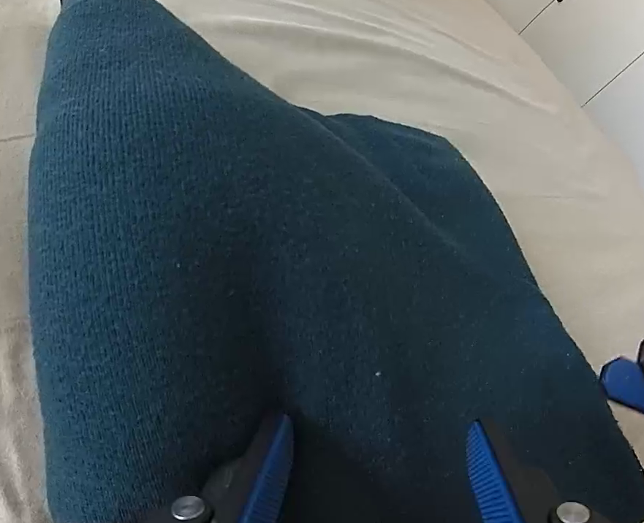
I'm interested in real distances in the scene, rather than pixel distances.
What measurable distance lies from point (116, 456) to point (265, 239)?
72mm

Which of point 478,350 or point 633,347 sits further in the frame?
point 633,347

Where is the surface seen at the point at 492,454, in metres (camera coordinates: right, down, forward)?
(0.037, 0.043, 0.088)

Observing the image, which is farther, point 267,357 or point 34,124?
point 34,124

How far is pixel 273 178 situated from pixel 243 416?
71mm

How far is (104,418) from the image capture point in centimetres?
9.2

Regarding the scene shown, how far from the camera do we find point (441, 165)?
0.241m

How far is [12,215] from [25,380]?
63 mm

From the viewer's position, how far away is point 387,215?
17.0 cm

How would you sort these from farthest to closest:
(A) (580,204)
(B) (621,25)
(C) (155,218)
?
(B) (621,25) > (A) (580,204) > (C) (155,218)

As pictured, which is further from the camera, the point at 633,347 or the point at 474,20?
the point at 474,20

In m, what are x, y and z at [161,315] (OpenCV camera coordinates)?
(-0.040, 0.012, 0.105)

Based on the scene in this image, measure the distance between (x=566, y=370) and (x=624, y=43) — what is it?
5.947 feet

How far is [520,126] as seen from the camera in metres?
0.477

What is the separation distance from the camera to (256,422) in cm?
10.9

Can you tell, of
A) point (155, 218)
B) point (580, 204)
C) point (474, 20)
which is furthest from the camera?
point (474, 20)

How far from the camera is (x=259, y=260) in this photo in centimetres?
12.6

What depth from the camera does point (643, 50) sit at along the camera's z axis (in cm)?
125.9

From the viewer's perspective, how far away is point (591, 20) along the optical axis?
1425 millimetres

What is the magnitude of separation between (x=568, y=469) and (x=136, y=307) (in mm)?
176

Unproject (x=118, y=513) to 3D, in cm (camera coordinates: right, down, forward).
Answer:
(-4.9, 5.5, 8.3)

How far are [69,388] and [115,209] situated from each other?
4.7 centimetres

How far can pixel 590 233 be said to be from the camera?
42.1 cm
